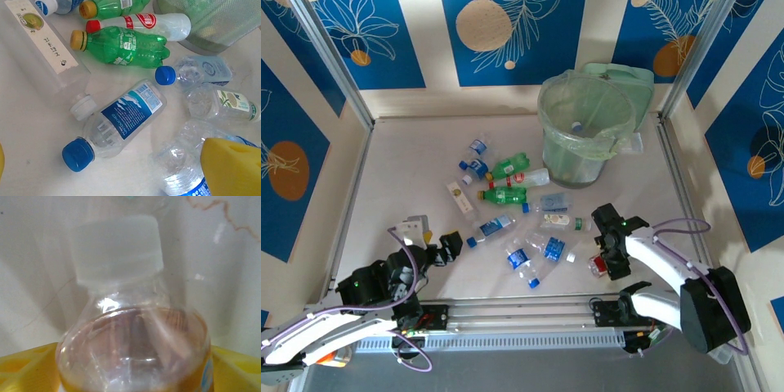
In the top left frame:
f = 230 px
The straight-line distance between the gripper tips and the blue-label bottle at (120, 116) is 17.2 cm.
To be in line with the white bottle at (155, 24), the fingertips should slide 9.9 cm right.
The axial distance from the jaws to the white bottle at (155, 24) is 32.8 cm.
